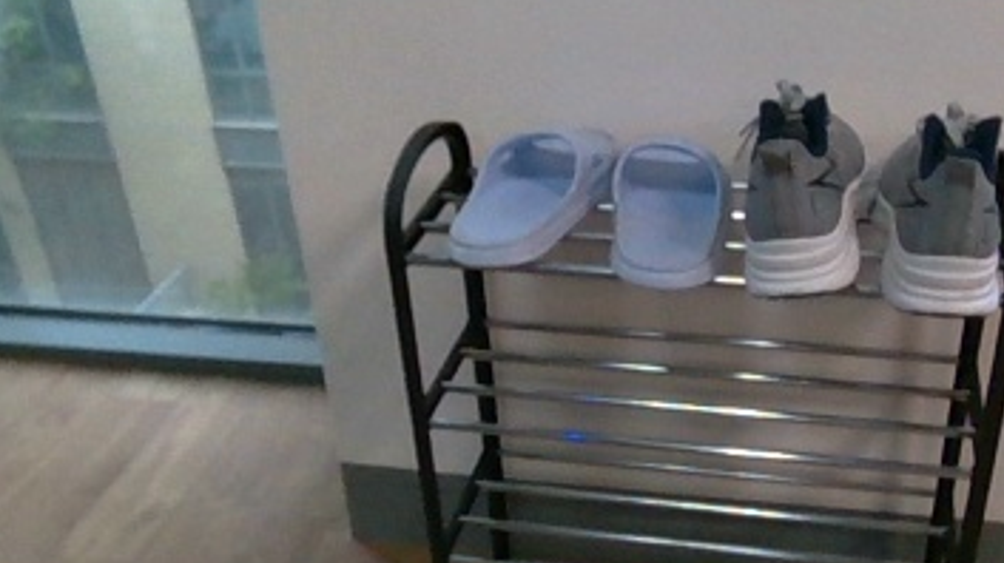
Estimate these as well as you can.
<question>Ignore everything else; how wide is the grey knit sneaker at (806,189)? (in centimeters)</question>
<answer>7.9 centimeters</answer>
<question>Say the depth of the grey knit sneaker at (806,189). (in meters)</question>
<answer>0.792 meters</answer>
